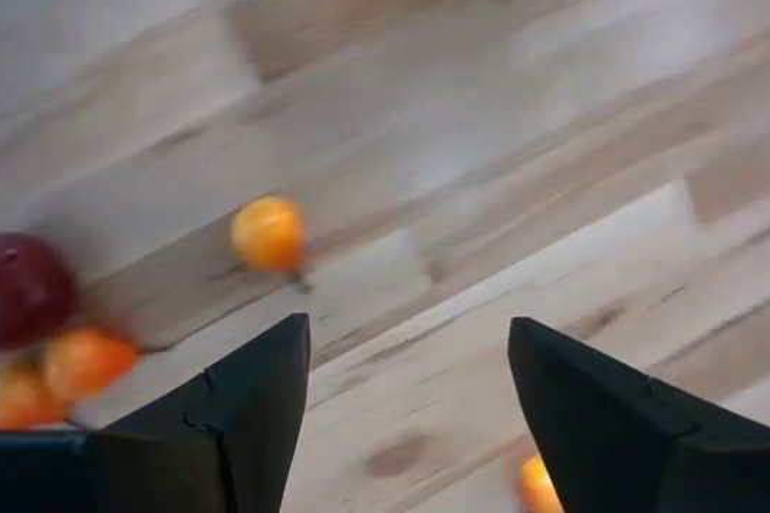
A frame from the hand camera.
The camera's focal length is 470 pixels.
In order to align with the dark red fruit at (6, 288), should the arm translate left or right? The dark red fruit at (6, 288)? left.
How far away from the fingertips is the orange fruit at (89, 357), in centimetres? The orange fruit at (89, 357) is 16 centimetres away.
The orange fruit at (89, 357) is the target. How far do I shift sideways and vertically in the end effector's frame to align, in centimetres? Move 13 centimetres to the left and 5 centimetres down.
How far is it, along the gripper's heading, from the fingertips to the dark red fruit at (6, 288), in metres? Close to 0.07 metres.
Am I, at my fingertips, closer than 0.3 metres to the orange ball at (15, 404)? Yes
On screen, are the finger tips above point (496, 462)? Yes.
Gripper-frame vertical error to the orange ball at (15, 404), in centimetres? In the tool frame, the vertical correction needed to align with the orange ball at (15, 404) is 7 centimetres down.
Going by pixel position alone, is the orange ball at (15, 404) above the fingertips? No.
